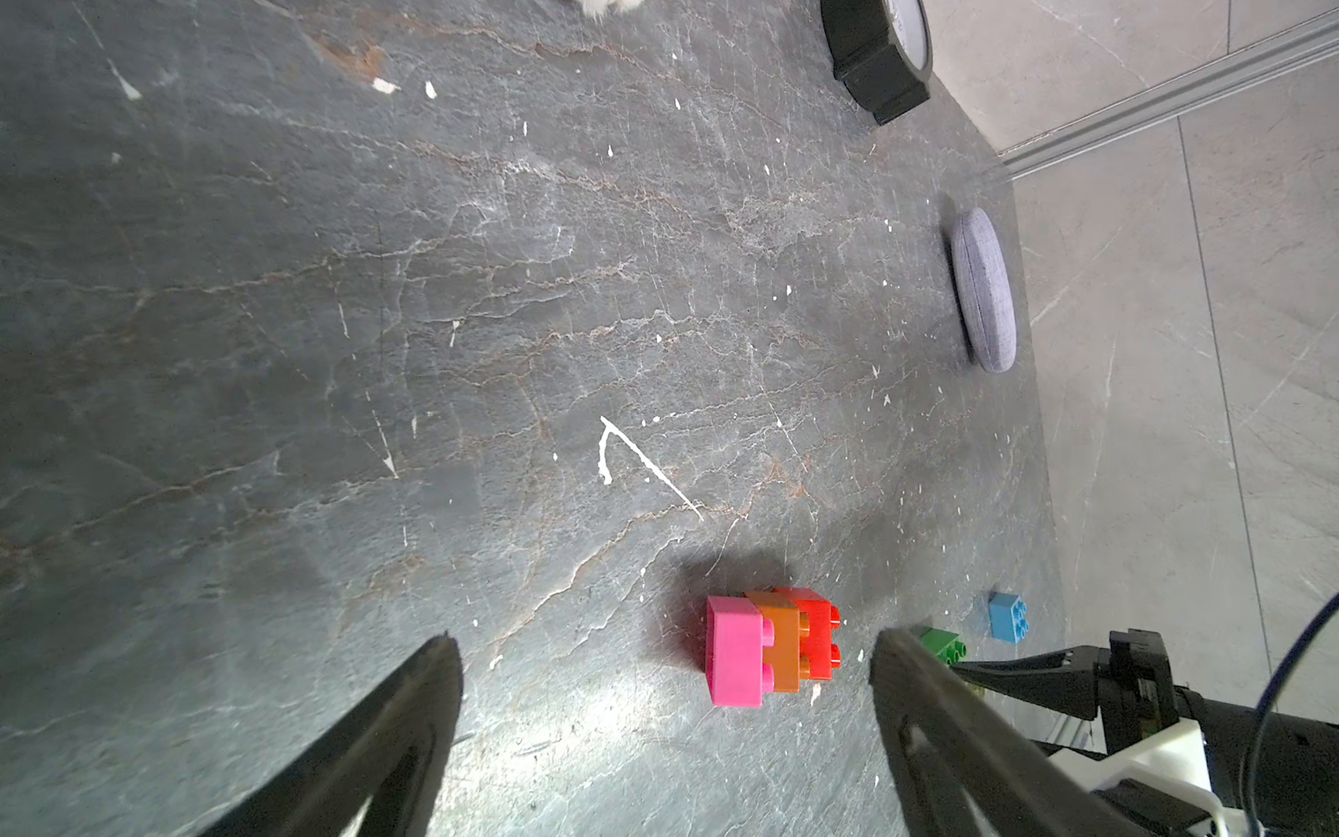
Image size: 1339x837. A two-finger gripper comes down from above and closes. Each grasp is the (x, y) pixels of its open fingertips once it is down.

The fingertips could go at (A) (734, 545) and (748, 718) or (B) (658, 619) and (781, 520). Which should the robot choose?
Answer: A

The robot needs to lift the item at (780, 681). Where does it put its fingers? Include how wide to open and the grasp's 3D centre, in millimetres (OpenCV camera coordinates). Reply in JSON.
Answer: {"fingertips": [[676, 690], [794, 576]], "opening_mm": 88, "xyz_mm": [35, 97, 216]}

